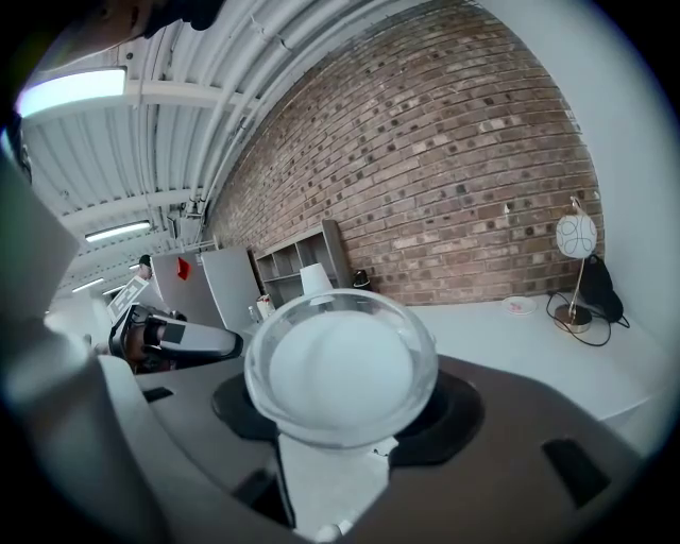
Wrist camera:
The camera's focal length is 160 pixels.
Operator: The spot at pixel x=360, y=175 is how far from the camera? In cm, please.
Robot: Approx. 78.4 cm.
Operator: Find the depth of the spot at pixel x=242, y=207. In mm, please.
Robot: Approx. 1659 mm.
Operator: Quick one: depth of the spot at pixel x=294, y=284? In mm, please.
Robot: Approx. 1336 mm.
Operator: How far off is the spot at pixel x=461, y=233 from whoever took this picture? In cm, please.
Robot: Approx. 59.2 cm.
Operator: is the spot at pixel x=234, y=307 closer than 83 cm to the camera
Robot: No.
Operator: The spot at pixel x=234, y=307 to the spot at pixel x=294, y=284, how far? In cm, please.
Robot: Approx. 79.3 cm.
